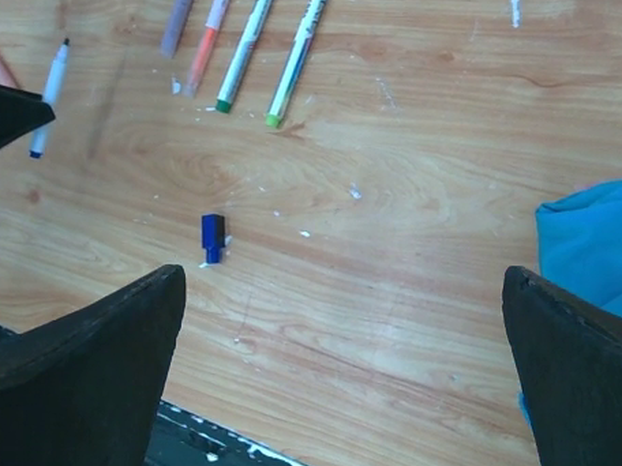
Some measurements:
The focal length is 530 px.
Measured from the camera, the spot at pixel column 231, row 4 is 15.5 inches away.
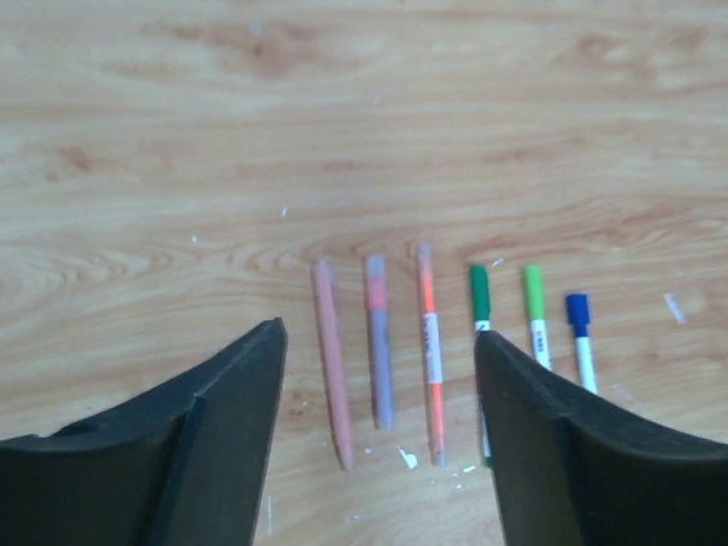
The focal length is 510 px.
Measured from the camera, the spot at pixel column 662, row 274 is 16.1 inches away.
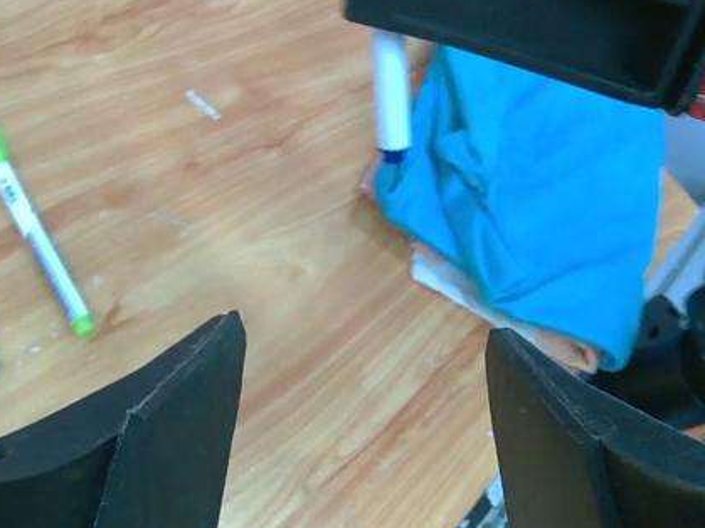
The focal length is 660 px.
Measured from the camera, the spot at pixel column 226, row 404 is 5.4 inches away.
